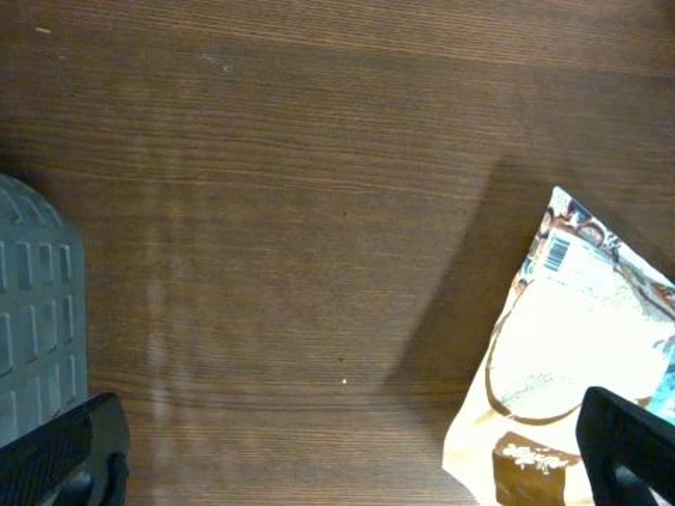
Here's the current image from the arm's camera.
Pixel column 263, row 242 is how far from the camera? 33.3 cm
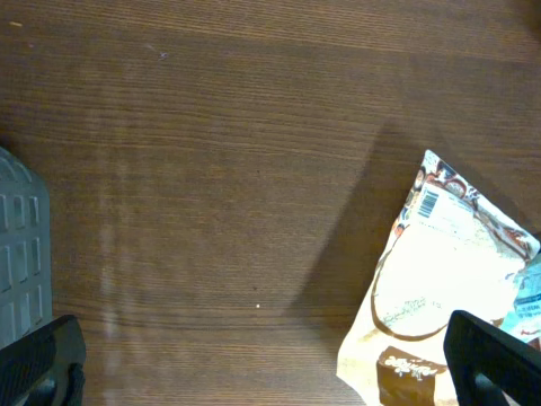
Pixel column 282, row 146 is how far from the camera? 33.6 cm
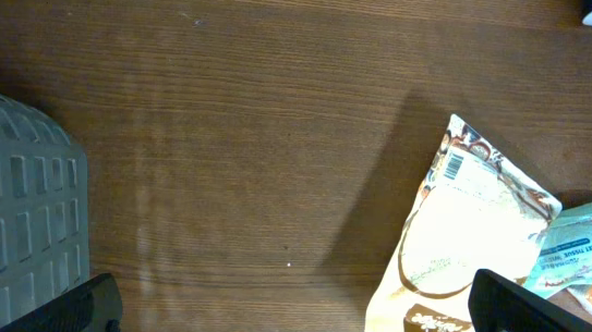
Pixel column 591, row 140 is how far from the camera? 35.7 cm
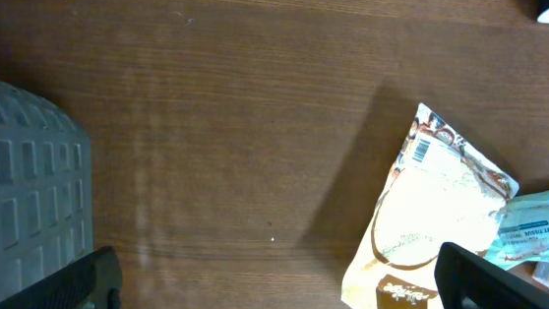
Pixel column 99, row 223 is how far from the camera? 32.7 cm
